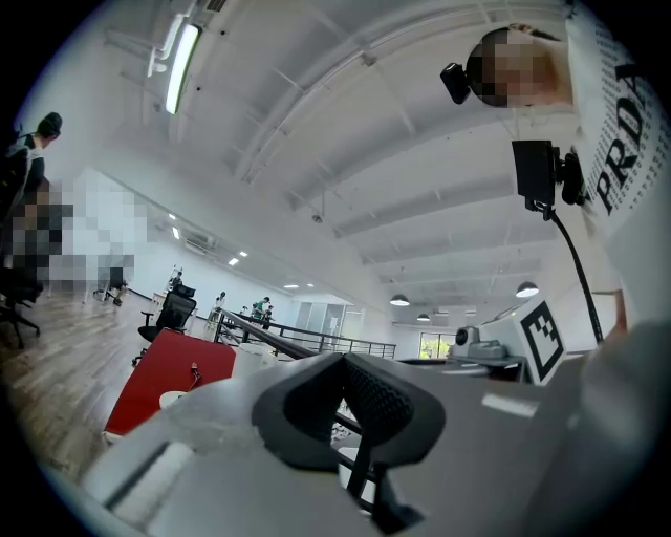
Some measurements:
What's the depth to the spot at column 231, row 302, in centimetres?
Approximately 514.7 cm

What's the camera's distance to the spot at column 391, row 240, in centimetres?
Approximately 384.3 cm

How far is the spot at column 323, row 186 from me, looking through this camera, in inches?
Approximately 101.9 in

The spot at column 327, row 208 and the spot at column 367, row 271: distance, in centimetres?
Approximately 263.9 cm

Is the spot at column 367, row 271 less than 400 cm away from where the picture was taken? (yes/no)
No

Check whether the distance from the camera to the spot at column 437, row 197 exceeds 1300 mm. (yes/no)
Yes

